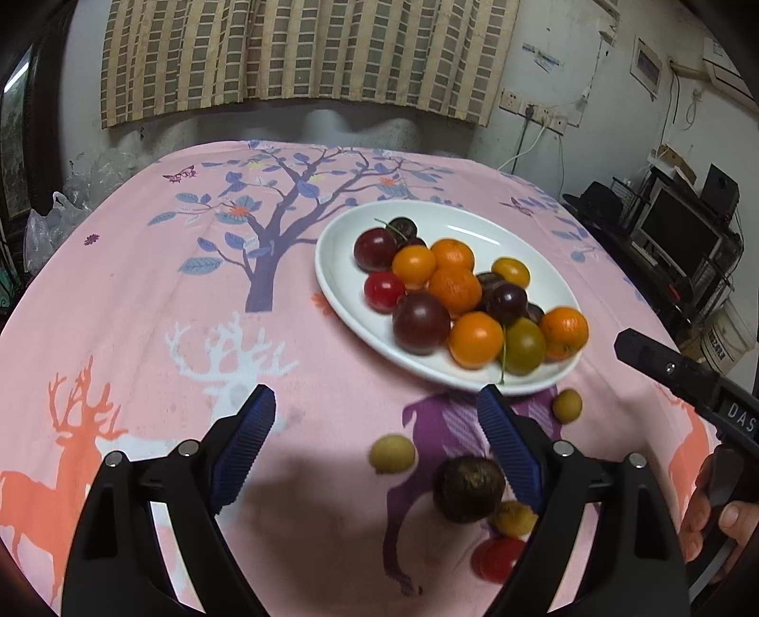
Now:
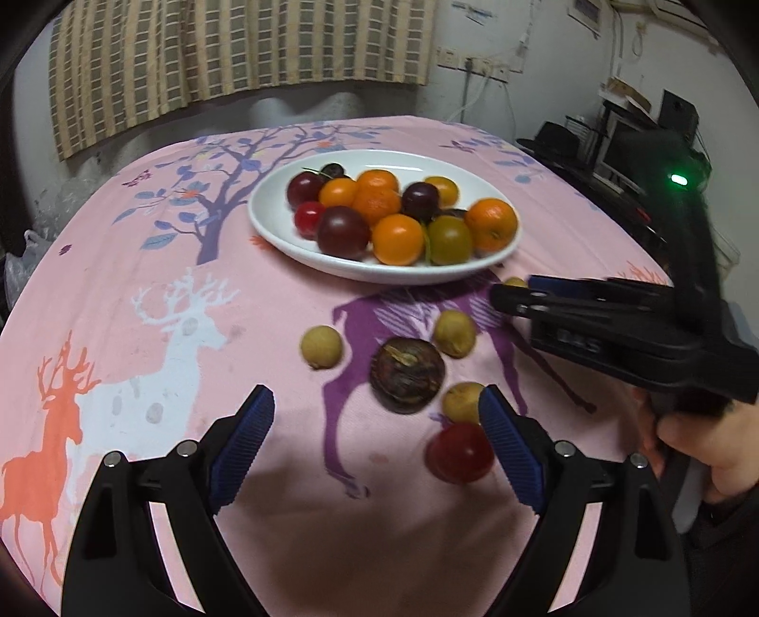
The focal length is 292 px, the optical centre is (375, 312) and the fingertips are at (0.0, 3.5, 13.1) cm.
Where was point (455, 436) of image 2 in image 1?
[506, 552]
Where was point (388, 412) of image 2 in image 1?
[446, 520]
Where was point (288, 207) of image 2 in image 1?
[355, 263]
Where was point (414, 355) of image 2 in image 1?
[483, 476]
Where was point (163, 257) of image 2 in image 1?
[206, 288]
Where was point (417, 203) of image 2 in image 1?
[505, 307]
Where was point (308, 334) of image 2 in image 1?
[380, 442]
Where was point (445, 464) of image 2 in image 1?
[489, 570]
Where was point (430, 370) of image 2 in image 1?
[495, 493]
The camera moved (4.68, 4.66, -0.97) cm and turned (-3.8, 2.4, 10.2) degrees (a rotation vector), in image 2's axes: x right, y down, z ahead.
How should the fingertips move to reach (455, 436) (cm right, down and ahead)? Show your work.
Match in image 1: (506, 552)
Lens distortion: too large to triangulate
Depth ≈ 11.9 cm
Right of the camera ≈ 3.6 cm
Down from the camera ≈ 5.5 cm
From the fingertips = (right, down, depth) - fingertips = (3.6, 5.5, 11.9) - (0.0, 3.5, 13.1) = (3.6, 2.0, -1.2) cm
Would closing now pinch that exact spot? maybe
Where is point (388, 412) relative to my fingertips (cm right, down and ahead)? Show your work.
Match in image 1: (446, 520)
Lens distortion: too large to triangulate
Depth ≈ 14.9 cm
Right of the camera ≈ 0.7 cm
Down from the camera ≈ 5.3 cm
From the fingertips = (right, down, depth) - fingertips = (0.7, 5.3, 14.9) - (0.0, 3.5, 13.1) = (0.7, 1.8, 1.8) cm
Would closing now pinch that exact spot? no
